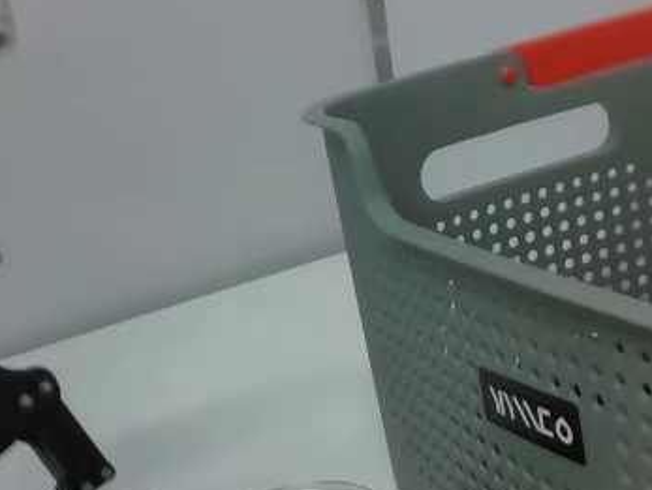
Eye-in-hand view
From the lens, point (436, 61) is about 91.1 centimetres away.
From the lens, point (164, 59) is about 89.2 centimetres away.
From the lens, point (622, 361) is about 34.2 centimetres away.
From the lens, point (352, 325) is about 79.4 centimetres away.
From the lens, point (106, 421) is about 71.1 centimetres away.
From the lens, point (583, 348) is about 35.7 centimetres away.
